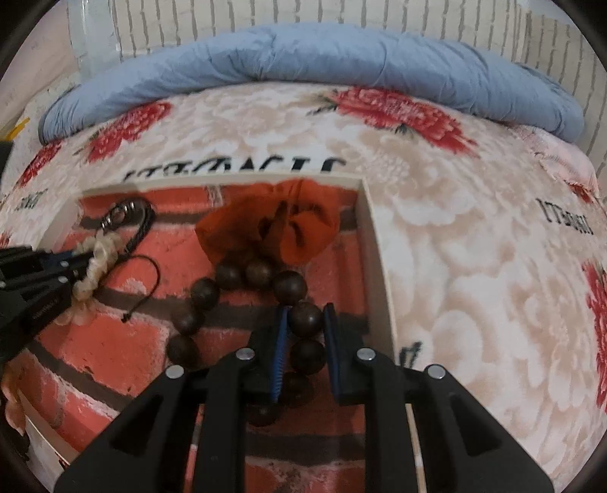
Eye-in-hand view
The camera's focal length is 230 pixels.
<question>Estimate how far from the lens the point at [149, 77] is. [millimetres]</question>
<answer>369 millimetres</answer>
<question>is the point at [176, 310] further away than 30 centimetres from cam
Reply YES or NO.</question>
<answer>NO</answer>
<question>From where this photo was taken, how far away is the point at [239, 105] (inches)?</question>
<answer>13.2 inches</answer>
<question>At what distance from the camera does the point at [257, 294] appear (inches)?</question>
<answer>5.7 inches</answer>
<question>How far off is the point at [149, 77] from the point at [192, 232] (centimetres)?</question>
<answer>54.9 centimetres</answer>
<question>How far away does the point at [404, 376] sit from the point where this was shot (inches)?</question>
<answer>2.6 inches</answer>
